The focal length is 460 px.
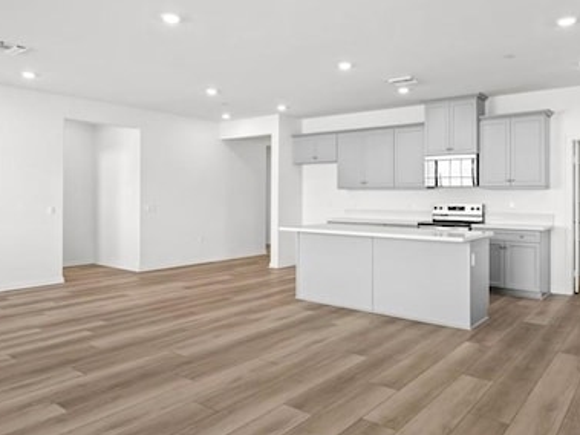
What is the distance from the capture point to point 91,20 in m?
3.77

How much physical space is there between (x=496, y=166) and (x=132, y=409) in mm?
5336

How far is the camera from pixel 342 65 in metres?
5.01

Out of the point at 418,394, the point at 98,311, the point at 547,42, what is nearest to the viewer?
the point at 418,394

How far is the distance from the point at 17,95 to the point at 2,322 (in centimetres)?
323

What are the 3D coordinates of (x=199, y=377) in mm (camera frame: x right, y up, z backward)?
(-617, -1096, -3157)

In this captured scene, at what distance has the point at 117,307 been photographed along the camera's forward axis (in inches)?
205

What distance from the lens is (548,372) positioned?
321 centimetres

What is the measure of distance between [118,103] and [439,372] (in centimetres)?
622

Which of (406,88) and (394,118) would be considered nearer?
(406,88)

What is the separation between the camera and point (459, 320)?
4.27 meters

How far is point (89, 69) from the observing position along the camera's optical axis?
17.3ft

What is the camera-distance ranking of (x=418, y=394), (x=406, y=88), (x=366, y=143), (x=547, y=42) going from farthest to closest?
1. (x=366, y=143)
2. (x=406, y=88)
3. (x=547, y=42)
4. (x=418, y=394)

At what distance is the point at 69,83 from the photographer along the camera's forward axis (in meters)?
5.94

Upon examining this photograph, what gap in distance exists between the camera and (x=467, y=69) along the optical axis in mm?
5091

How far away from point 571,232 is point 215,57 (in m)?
4.82

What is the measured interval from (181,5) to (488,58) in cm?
312

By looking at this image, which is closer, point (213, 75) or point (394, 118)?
point (213, 75)

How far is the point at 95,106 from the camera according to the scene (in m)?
7.03

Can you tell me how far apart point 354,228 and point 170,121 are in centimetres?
453

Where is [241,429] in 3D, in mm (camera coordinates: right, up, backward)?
(-258, -1124, -2441)

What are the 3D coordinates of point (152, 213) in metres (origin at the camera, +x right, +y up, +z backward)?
(-2.38, 0.07, -7.95)

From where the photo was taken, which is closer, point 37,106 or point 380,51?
point 380,51
